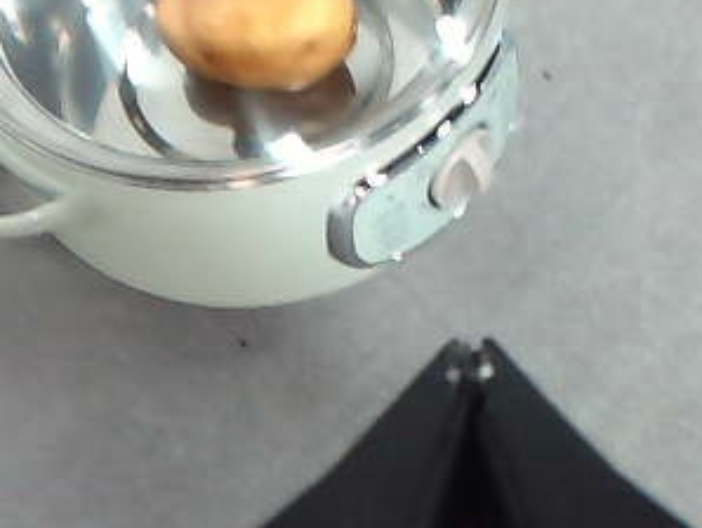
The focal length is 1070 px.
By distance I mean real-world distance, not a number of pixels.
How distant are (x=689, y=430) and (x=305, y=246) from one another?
7.84 inches

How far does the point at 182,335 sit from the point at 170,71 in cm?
13.1

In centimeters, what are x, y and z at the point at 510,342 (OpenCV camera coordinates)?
(7.6, 3.8, 51.6)

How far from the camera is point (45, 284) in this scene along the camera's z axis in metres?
0.550

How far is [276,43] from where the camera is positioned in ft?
1.545

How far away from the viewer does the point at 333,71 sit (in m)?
0.520

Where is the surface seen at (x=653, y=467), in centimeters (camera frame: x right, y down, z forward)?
(13.8, 9.3, 48.7)

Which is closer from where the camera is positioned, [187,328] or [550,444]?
[550,444]

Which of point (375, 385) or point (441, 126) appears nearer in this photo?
point (441, 126)

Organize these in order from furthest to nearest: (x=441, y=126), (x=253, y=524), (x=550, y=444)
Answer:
(x=253, y=524)
(x=441, y=126)
(x=550, y=444)

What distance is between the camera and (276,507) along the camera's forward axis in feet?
1.631

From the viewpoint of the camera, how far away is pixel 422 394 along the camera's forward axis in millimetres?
114

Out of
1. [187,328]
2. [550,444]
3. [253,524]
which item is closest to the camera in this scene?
[550,444]

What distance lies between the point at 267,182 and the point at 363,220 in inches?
2.02

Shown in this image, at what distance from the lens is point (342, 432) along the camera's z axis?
1.665 ft

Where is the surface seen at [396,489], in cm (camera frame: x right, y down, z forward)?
(0.4, 1.9, 9.5)

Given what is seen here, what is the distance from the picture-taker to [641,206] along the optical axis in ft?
1.767

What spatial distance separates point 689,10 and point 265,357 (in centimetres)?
30.5

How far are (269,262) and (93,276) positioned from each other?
130mm

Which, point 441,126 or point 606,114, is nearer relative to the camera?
point 441,126

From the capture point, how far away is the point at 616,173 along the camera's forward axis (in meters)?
0.547

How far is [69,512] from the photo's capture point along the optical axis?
504mm

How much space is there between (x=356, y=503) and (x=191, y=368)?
44.1 cm
